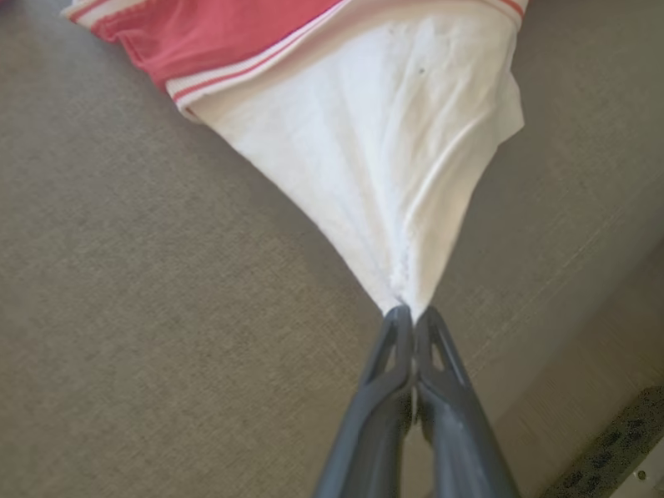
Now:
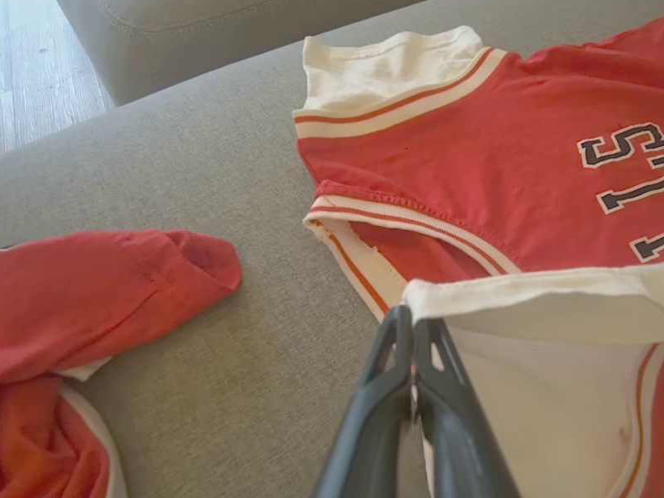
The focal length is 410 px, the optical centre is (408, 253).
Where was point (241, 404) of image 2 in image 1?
[23, 89]
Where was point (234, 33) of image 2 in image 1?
out of view
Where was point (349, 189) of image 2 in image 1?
out of view
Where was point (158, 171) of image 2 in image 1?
out of view
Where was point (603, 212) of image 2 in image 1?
out of view
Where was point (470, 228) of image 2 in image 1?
out of view
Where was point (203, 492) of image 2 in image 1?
out of view
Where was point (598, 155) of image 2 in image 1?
out of view
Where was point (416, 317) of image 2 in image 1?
on the gripper
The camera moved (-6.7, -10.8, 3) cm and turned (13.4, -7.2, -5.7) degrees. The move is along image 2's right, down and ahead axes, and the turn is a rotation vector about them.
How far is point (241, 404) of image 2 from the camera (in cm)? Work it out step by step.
In image 1: (23, 89)
Lens distortion: too large to triangulate
Depth ≈ 17.4 cm
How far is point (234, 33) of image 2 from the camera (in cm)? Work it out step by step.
In image 1: out of view, so can't triangulate
Depth ≈ 44.9 cm
